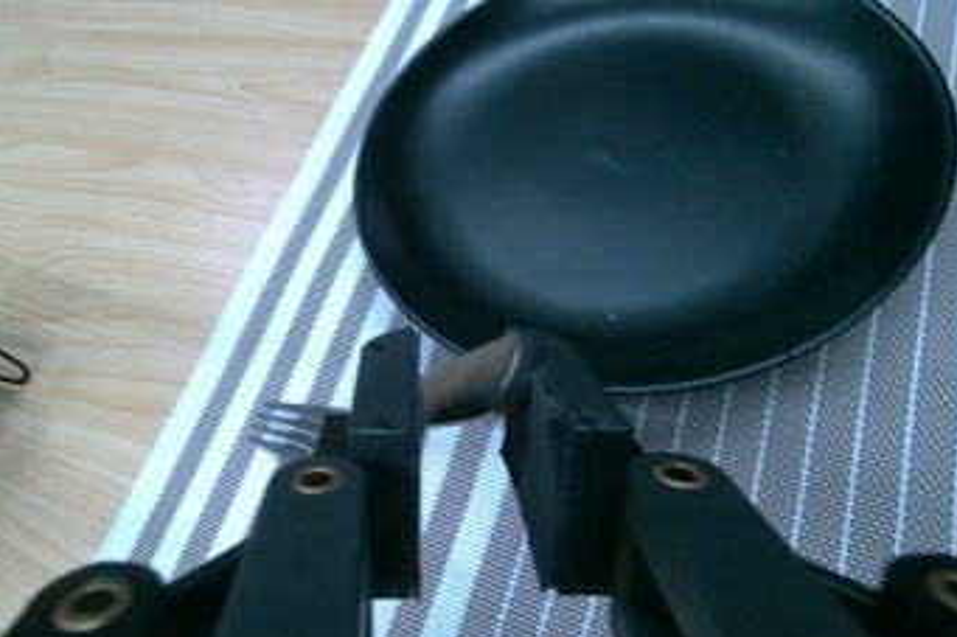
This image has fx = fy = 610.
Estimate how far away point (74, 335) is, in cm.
30.6
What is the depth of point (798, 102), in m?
0.24
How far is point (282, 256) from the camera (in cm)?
29.0
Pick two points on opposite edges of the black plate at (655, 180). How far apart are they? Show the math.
Real size ≈ 20.4 cm
Edge pixels: (357, 195), (947, 195)
Size in the image = 947 - 357 = 590 px
